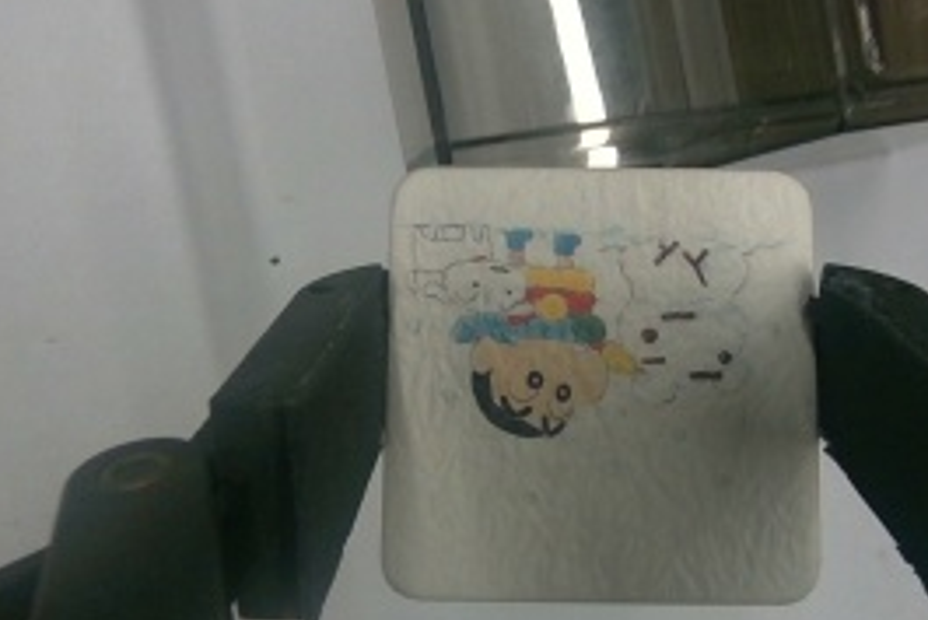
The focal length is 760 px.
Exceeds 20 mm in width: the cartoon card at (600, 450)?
yes
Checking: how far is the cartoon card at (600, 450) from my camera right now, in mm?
86
